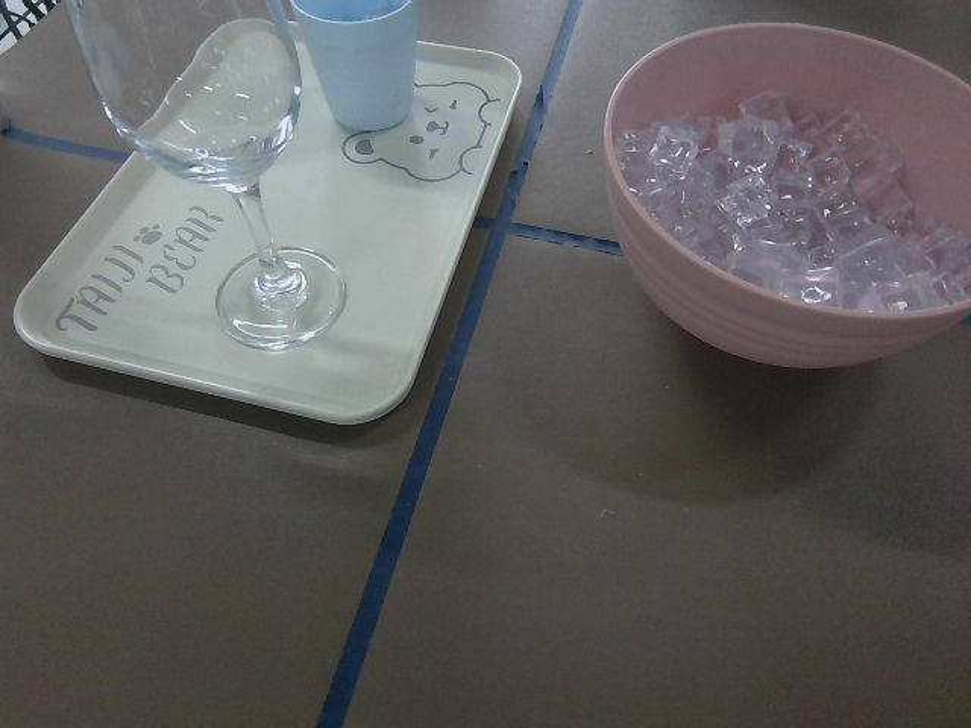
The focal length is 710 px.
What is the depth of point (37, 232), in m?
0.422
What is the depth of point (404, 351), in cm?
37.4
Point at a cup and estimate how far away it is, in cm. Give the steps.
Location: (361, 41)
Opposite edges: (313, 65), (414, 65)
Size in pixels = 414 − 313 = 101 px
True size ≈ 6.3 cm
Distance = focal length × true size / size in pixels = 710 × 6.3 / 101 = 44.3 cm
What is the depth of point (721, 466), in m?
0.340
